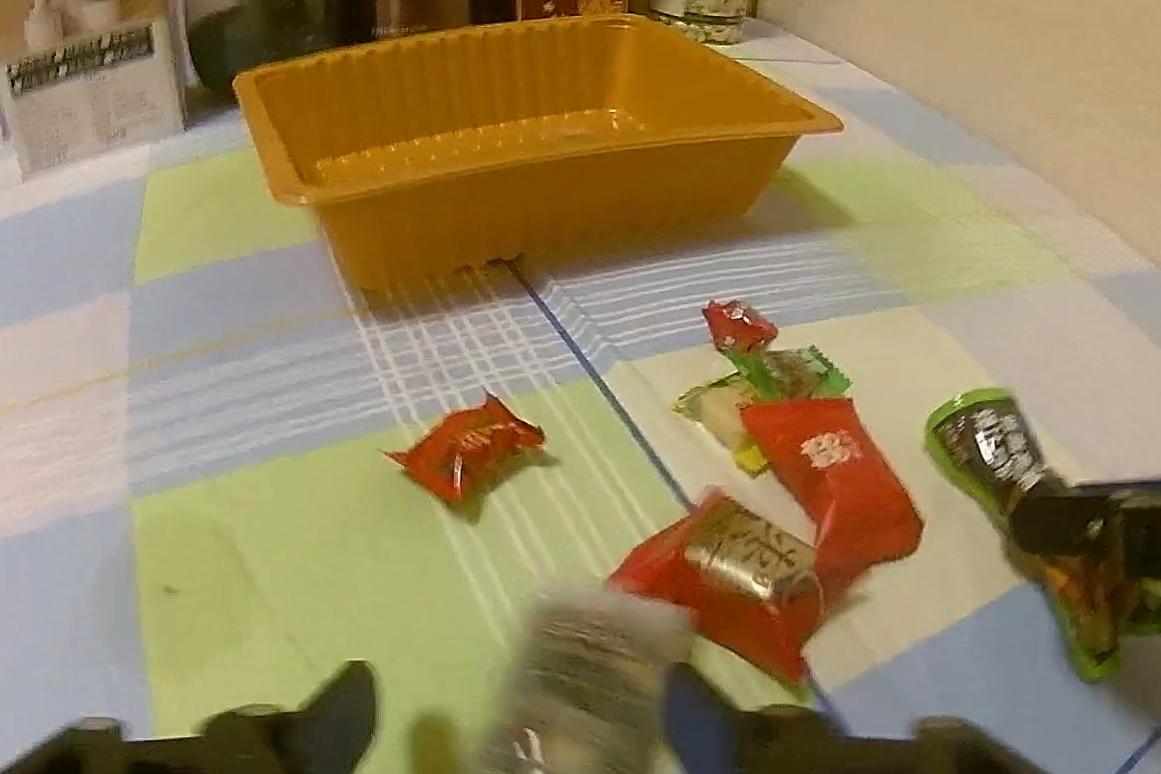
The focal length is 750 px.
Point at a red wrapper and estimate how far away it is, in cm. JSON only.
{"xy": [451, 461], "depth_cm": 23.3}
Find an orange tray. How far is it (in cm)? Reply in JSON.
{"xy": [540, 110], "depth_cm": 43.9}
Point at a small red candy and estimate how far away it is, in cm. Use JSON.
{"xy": [817, 447], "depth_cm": 22.2}
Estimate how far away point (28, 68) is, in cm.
36.2
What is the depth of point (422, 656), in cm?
20.1
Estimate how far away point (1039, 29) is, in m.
0.394
